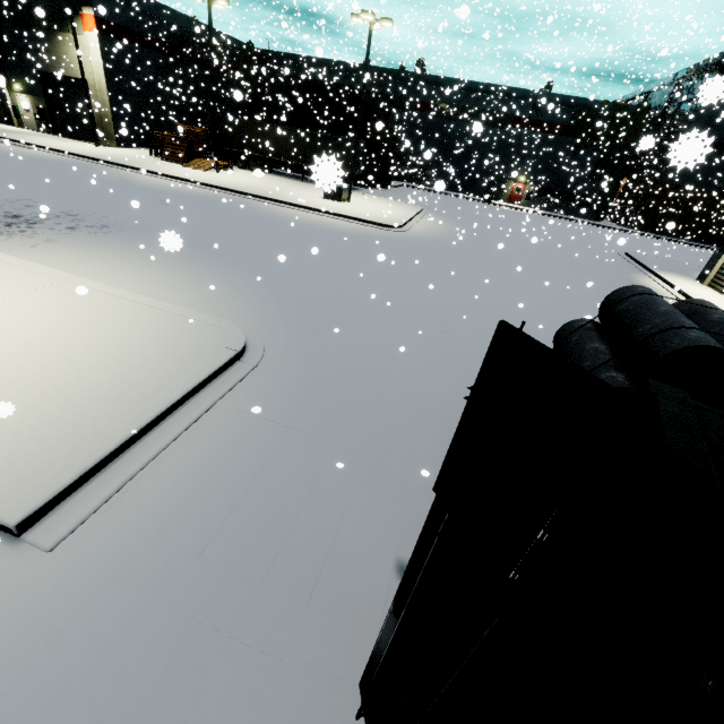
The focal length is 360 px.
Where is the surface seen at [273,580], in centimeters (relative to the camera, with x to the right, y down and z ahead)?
(-102, 253, 418)

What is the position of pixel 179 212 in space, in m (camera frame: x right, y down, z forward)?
(-8.77, -7.19, 17.38)

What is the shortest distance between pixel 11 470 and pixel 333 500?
4090 mm

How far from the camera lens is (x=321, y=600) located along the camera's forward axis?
13.4 feet

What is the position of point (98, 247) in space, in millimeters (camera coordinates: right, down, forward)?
(-8724, -3809, 12008)

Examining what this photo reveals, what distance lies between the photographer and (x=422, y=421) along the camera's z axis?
7043 mm

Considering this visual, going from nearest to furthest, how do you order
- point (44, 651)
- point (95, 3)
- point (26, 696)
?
point (26, 696), point (44, 651), point (95, 3)

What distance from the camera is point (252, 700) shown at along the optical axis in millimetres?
3291

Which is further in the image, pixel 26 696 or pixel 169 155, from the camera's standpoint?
pixel 169 155

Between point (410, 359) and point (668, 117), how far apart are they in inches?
2200

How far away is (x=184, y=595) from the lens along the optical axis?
154 inches

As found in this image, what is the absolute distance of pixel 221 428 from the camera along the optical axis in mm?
6055

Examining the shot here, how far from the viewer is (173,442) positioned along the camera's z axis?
5641mm

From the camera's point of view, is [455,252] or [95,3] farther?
[95,3]

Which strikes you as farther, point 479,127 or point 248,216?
point 248,216

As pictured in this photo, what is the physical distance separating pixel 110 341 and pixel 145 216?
11.4 meters

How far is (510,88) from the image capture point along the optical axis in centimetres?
3844

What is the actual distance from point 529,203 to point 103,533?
49569 mm

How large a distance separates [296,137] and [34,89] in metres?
22.2

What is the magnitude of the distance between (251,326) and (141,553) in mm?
5848

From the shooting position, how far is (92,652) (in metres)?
3.41

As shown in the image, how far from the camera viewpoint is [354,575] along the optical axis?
4.39 metres

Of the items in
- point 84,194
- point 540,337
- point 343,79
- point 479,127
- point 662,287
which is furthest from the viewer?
point 343,79
